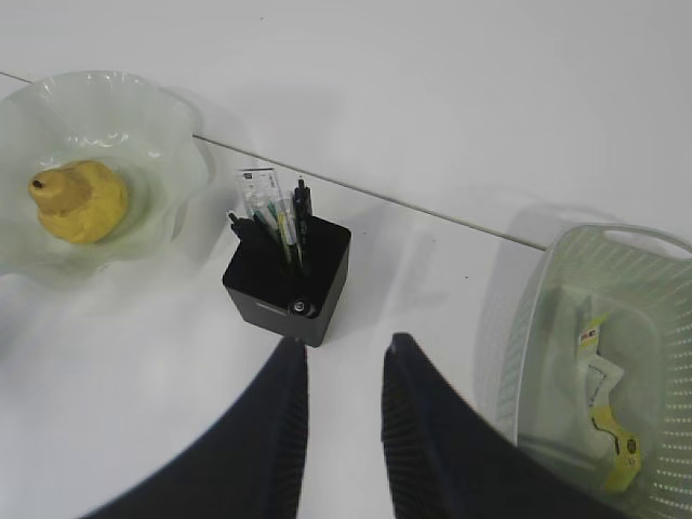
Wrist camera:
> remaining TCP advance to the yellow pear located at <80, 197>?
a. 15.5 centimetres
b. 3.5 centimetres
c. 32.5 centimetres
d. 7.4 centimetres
c. 32.5 centimetres
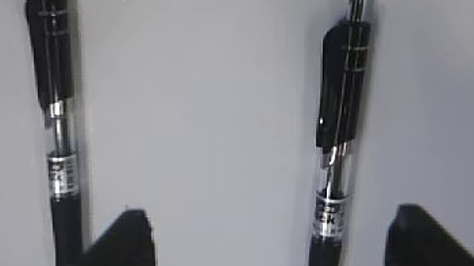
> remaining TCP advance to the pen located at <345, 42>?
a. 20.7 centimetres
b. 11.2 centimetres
b. 11.2 centimetres
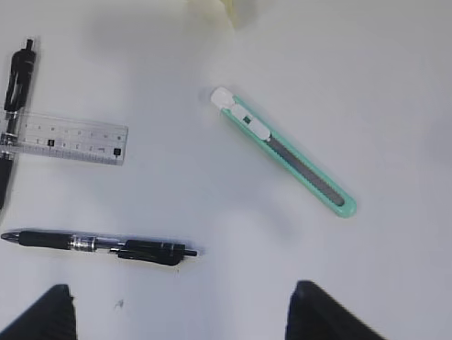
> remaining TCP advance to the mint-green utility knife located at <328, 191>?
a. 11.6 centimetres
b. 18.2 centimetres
b. 18.2 centimetres
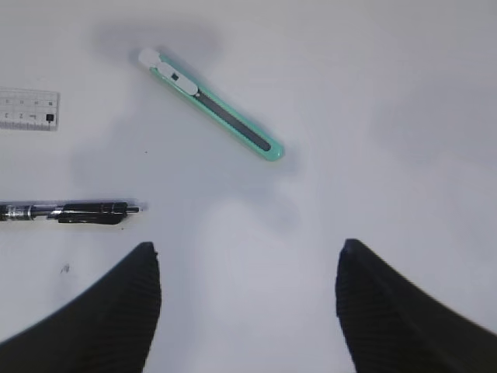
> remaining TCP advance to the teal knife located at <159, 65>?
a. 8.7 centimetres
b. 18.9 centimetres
b. 18.9 centimetres
